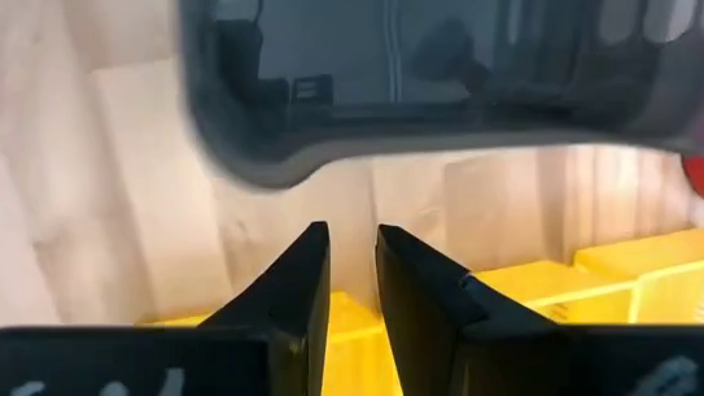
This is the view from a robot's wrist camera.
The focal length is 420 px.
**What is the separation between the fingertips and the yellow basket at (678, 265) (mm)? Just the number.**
271

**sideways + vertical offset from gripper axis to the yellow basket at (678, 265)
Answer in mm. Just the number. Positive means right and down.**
218, 96

